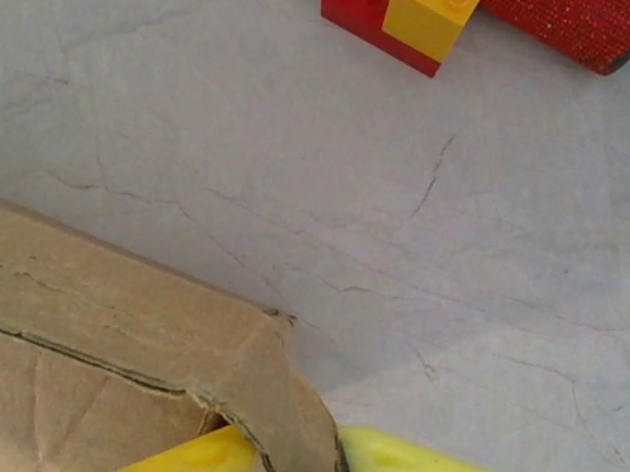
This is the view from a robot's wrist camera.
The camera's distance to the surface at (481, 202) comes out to 284 mm.
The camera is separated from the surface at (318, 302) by 279 mm.
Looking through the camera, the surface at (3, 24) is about 289 mm away.
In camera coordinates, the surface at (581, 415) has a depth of 276 mm.
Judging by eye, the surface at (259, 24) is 291 mm from the camera.
